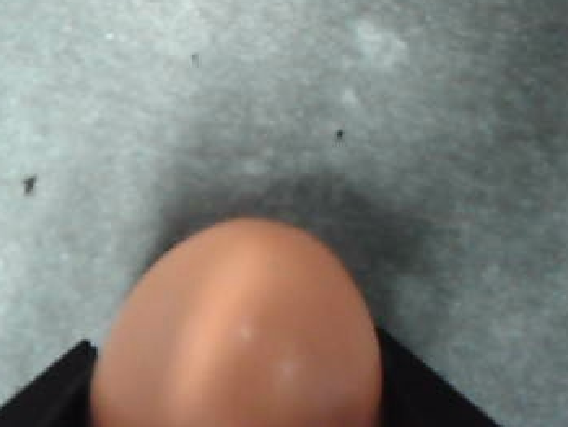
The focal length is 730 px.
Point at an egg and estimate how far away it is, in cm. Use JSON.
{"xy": [235, 396], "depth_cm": 8.5}
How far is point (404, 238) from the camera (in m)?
0.125
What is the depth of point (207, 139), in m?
0.130
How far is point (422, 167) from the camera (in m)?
0.125
